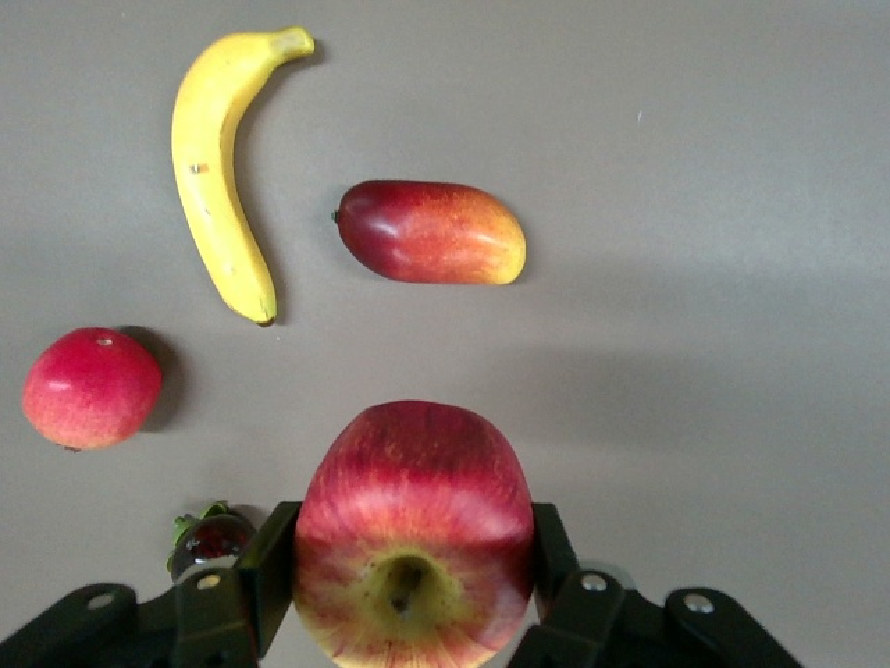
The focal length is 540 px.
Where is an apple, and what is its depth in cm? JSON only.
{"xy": [413, 550], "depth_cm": 13.2}
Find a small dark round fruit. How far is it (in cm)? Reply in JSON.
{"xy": [213, 537], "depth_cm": 37.8}
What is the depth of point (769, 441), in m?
0.400
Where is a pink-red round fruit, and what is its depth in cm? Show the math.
Position in the image: (91, 388)
Opposite edges: (45, 352), (139, 427)
Apparent span = √((139 - 45)² + (427 - 352)²) = 120 px
Physical span ≈ 7.3 cm
Depth = focal length · physical span / apparent span = 540 · 7.3 / 120 = 32.9 cm
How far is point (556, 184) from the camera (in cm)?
37.1
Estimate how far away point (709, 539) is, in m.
0.414
